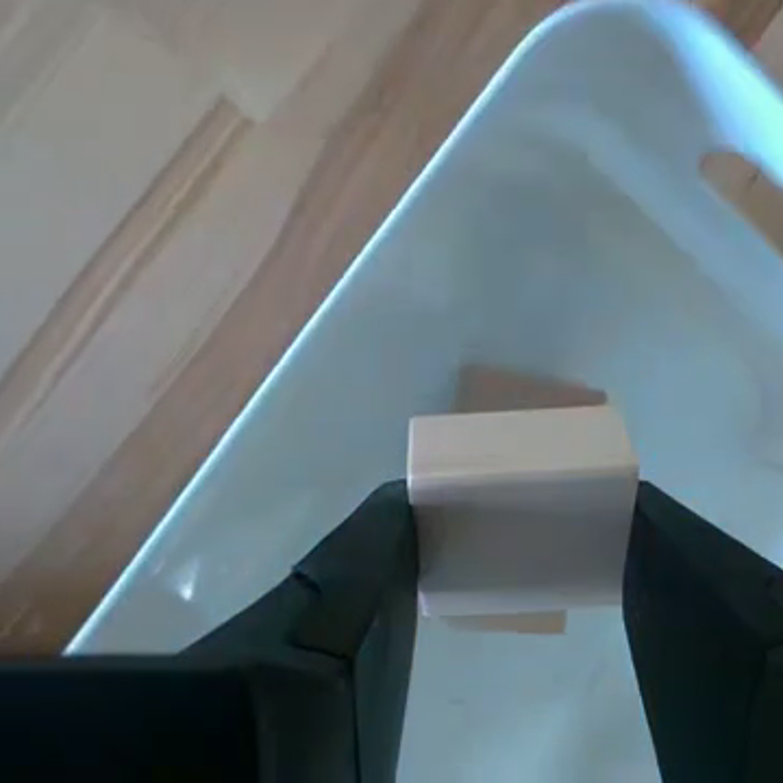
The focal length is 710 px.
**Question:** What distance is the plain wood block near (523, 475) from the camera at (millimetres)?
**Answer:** Roughly 93 mm

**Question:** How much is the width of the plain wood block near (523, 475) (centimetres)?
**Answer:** Roughly 2.9 cm

